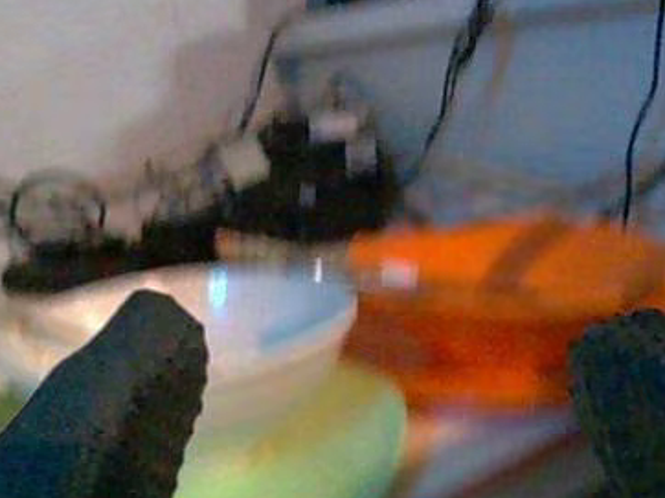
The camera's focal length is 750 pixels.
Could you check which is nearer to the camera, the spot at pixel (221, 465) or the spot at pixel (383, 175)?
The spot at pixel (221, 465)
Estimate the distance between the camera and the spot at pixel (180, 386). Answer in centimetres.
~9.2 cm
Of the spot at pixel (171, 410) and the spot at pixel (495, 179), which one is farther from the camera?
The spot at pixel (495, 179)
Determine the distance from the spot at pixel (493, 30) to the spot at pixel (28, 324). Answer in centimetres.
~46.0 cm
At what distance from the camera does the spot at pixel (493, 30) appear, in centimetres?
~63.3 cm
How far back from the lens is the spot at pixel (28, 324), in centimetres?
~34.4 cm
